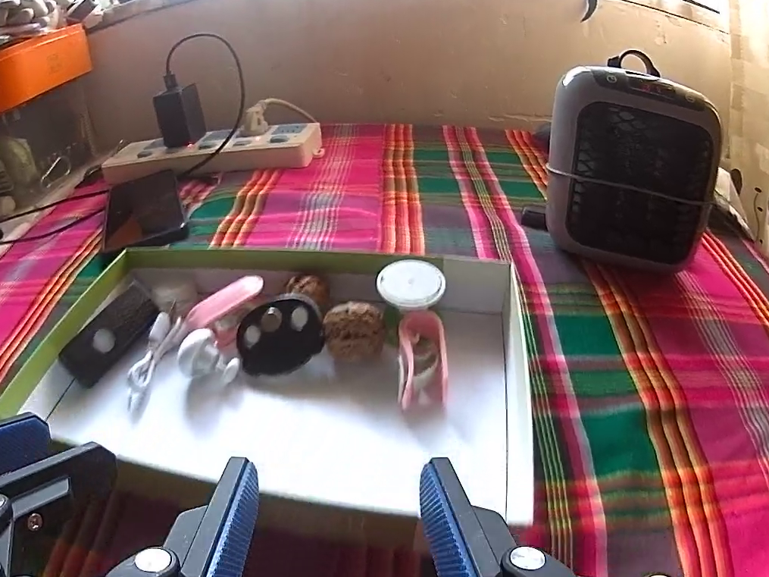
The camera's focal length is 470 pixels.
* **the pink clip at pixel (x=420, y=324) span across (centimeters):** 2.2
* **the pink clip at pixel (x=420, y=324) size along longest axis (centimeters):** 3.9
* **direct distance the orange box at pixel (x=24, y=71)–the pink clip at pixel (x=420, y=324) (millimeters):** 539
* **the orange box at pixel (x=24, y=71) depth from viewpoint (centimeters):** 38.2
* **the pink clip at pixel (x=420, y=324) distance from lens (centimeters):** 22.1
